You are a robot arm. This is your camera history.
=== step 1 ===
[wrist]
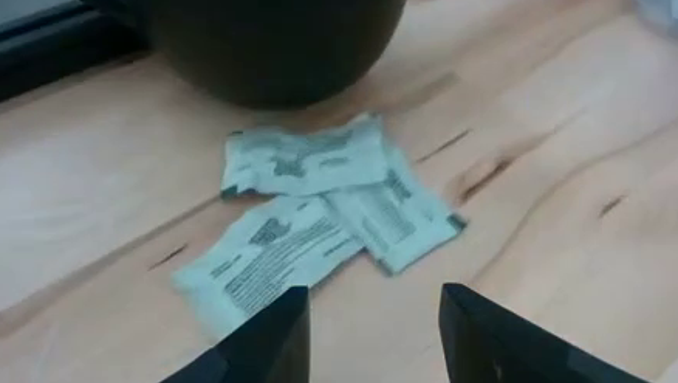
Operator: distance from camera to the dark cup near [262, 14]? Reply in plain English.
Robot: Roughly 14.8 centimeters from the viewpoint.
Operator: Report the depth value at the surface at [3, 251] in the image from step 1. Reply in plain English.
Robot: Its depth is about 15.5 centimeters.
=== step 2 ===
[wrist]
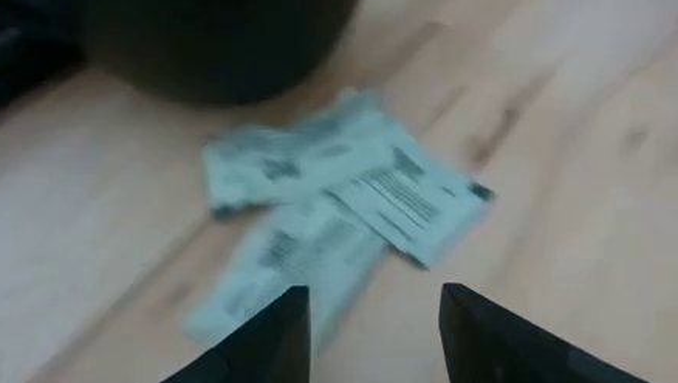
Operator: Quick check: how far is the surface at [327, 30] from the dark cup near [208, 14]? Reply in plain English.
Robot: That's roughly 4.1 centimeters.
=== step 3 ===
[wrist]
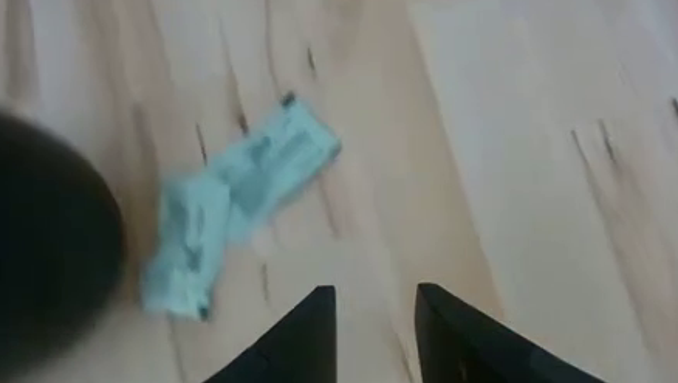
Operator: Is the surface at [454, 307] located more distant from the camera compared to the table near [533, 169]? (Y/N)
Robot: N
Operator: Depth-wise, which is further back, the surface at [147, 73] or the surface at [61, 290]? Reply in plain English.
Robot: The surface at [147, 73] is the farther one.
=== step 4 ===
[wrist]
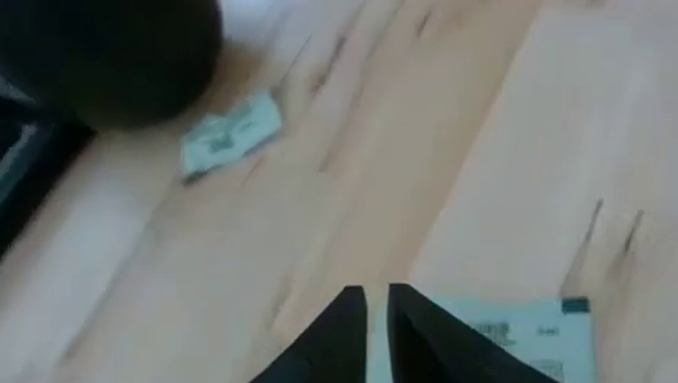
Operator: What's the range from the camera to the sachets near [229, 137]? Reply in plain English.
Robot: I'd estimate 22.9 centimeters.
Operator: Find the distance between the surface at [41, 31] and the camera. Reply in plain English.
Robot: Roughly 19.2 centimeters.
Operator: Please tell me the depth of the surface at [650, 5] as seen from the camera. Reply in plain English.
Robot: Approximately 16.8 centimeters.
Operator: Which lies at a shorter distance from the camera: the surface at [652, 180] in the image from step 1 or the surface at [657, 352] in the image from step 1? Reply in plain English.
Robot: Pretty sure it's the surface at [657, 352] in the image from step 1.
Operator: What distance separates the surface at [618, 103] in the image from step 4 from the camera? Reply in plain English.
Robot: About 15.6 centimeters.
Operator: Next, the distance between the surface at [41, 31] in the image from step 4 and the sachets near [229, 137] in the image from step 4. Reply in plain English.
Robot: ~8.2 centimeters
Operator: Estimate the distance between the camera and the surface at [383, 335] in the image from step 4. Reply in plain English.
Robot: The depth is 15.2 centimeters.
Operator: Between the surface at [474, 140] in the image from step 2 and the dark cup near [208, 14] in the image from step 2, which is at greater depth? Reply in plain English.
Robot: The surface at [474, 140] in the image from step 2 lies farther out.
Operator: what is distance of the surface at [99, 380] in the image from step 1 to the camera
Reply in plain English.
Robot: The surface at [99, 380] in the image from step 1 sits about 13.0 centimeters away.
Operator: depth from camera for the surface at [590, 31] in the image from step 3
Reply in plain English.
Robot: I'd say 19.6 centimeters.
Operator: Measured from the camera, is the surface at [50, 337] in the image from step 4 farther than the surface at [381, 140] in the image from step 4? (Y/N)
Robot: Y
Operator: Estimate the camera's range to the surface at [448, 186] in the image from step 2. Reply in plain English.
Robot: The camera is 15.1 centimeters from the surface at [448, 186] in the image from step 2.
